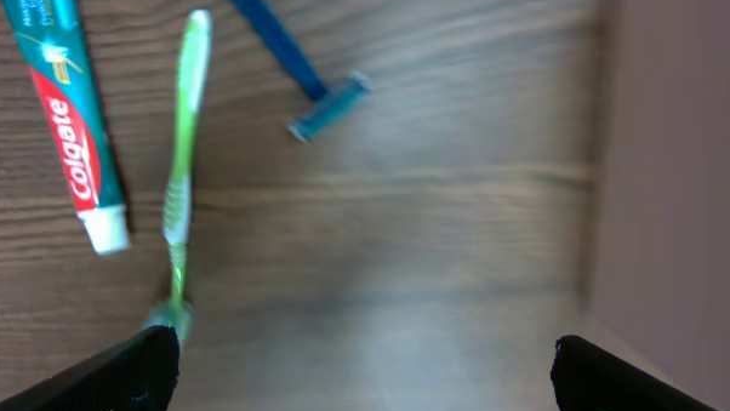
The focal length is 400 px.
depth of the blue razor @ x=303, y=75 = 0.201 meters
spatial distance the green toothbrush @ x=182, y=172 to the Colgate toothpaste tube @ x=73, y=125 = 0.052 meters
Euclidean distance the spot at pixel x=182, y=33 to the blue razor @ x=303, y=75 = 0.063 meters
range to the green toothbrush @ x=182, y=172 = 0.203 meters
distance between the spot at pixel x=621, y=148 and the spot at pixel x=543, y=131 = 0.039 meters
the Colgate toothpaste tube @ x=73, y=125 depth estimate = 0.183 meters
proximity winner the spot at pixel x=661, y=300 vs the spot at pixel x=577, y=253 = the spot at pixel x=661, y=300
